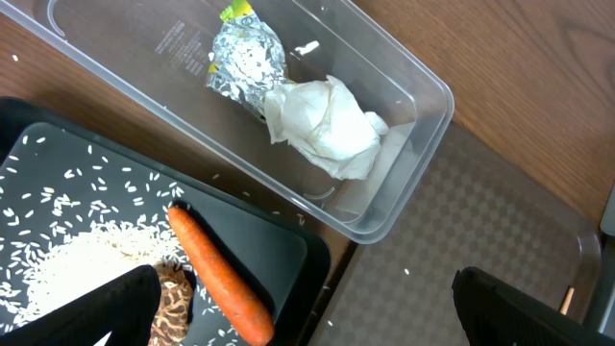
> Which is further off, point (x=57, y=317) or point (x=575, y=274)?
point (x=575, y=274)
> What's the depth of point (x=218, y=23) in this frame? Round it. Spell it out.
twenty-eight centimetres
> Camera-to-point (x=255, y=263) range? Round it. Spell it out.
twenty-eight centimetres
> Would you say point (x=504, y=167) is behind point (x=17, y=297), depth-wise, from the camera's view? (Y/N)
Y
